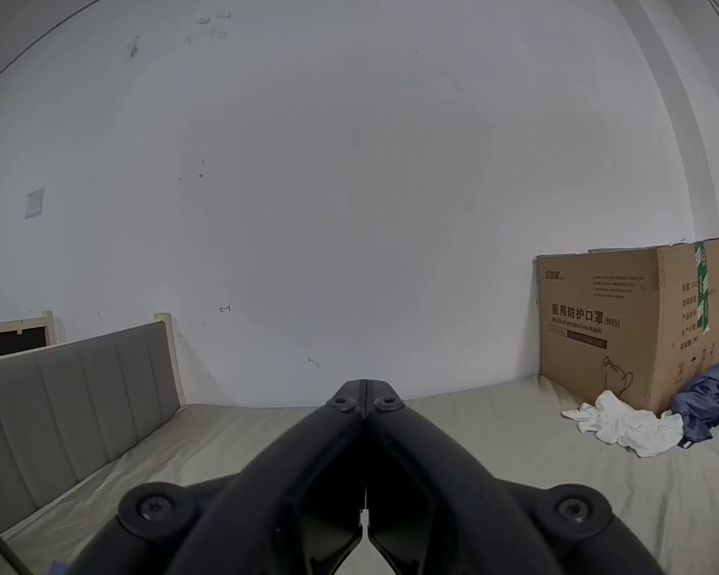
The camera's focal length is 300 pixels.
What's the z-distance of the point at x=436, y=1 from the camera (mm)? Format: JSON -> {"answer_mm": 1013}
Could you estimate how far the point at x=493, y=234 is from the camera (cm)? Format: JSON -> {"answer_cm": 109.3}
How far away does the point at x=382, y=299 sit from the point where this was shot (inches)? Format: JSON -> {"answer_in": 43.4}
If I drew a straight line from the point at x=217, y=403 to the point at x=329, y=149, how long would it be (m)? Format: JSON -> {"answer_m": 1.111}
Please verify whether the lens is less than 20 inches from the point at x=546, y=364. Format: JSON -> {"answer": false}
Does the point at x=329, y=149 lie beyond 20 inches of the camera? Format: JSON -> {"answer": true}
